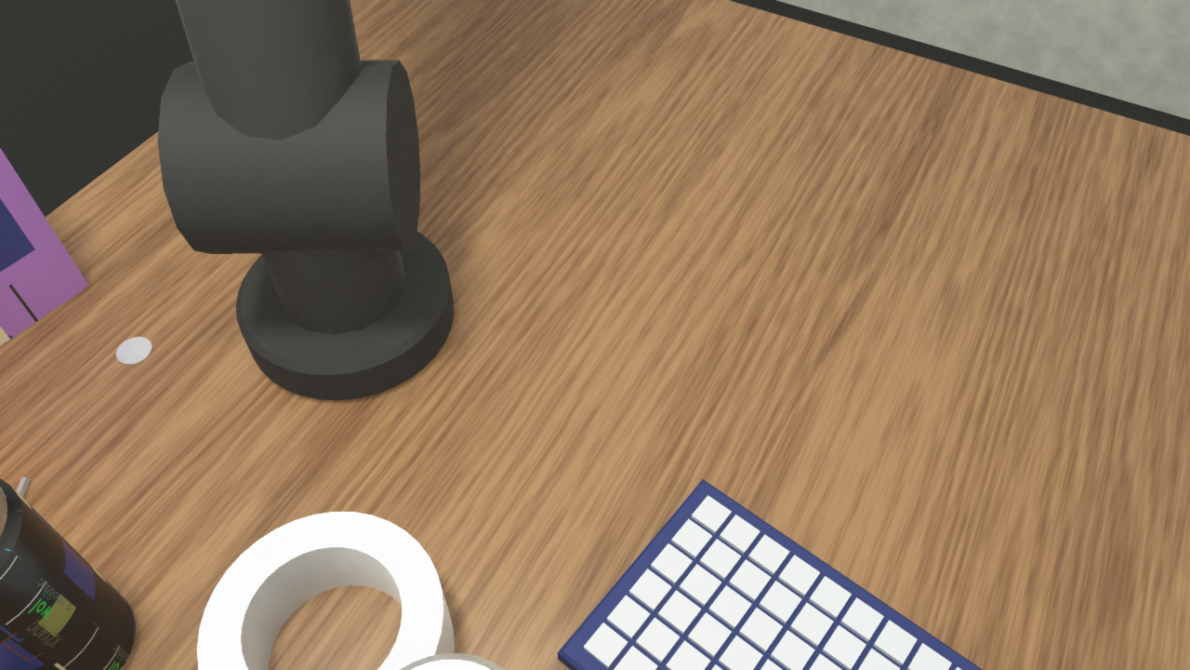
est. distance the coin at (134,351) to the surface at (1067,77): 2251 mm
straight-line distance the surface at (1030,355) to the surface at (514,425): 344 mm
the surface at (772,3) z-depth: 2409 mm
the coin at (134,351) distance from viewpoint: 589 mm
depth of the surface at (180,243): 653 mm
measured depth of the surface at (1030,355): 597 mm
